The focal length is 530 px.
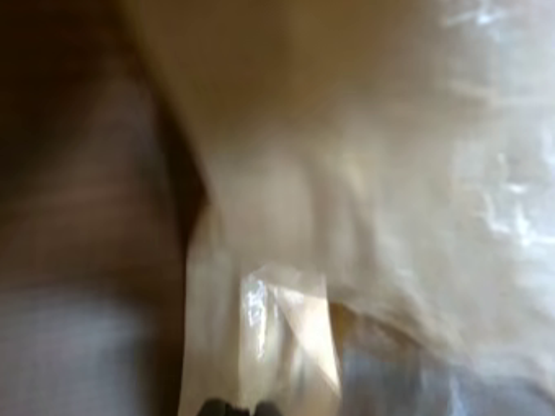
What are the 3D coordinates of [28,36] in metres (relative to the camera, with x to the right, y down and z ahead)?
(-0.035, -0.024, 0.072)

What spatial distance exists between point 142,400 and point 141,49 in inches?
2.96

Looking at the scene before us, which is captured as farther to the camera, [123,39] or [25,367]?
[25,367]

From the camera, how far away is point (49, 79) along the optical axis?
0.076 metres

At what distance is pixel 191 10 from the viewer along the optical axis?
0.078m

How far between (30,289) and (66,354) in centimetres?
1.7

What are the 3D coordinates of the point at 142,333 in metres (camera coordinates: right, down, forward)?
(-0.027, 0.025, 0.105)

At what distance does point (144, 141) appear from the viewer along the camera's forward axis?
86mm

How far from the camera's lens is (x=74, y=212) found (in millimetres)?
87

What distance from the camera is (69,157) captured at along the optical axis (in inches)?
3.25

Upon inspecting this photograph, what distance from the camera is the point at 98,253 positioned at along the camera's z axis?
3.64 inches

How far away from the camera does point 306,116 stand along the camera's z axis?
0.077 m

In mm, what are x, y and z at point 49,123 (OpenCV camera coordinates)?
(-35, -13, 79)

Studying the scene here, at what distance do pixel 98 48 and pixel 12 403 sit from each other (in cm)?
7.2

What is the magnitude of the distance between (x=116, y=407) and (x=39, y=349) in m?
0.024

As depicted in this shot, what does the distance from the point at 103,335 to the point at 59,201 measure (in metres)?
0.031

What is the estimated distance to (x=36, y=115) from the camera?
0.078 m

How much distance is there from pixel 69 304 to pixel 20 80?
4.1 centimetres

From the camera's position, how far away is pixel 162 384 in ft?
0.372
